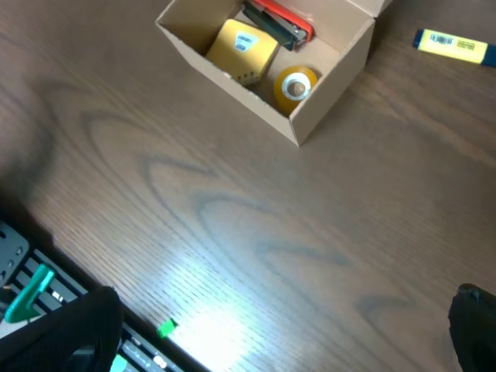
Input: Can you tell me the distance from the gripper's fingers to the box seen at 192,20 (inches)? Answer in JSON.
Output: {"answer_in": 15.9}
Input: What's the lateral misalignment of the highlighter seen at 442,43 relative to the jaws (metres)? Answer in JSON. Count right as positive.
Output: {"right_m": 0.192}
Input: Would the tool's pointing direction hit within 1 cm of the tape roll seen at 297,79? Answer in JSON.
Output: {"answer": false}
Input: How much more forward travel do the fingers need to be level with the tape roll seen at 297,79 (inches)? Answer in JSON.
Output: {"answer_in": 14.5}
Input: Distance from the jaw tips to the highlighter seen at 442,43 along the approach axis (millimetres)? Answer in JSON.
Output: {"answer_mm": 374}
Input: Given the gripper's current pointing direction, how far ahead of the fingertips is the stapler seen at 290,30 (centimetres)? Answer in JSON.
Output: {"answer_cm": 39.9}
